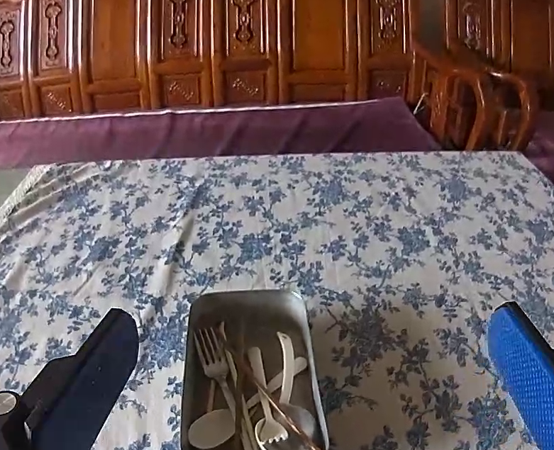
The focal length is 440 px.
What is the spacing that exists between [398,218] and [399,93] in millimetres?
904

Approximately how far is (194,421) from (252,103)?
1218 millimetres

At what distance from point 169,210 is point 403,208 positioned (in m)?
0.39

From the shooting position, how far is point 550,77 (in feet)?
4.49

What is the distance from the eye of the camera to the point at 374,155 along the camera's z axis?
33.52 inches

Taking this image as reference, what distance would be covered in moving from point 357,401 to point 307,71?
3.934ft

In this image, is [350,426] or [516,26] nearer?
[350,426]

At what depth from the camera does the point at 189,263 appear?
1.953ft

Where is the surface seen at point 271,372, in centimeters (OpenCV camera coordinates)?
(-0.8, 15.5, 44.2)

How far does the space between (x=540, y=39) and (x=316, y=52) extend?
873 mm

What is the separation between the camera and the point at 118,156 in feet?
3.71

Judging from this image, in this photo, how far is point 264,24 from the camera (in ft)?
4.38

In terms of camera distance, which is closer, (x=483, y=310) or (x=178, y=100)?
(x=483, y=310)

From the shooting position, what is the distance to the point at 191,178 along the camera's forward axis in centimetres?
78.4

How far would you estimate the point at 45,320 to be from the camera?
0.50 meters

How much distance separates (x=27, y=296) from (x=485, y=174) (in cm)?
82.1

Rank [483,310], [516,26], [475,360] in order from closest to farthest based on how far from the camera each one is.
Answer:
1. [475,360]
2. [483,310]
3. [516,26]

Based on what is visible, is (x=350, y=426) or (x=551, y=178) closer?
(x=350, y=426)

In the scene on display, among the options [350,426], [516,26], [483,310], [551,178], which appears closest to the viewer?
[350,426]

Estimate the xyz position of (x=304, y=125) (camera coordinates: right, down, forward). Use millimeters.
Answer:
(79, -289, 1251)

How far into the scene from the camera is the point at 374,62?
137.8 cm

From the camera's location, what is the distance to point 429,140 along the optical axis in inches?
45.80

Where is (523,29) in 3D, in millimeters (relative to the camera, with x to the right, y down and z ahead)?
(908, -717, 1313)
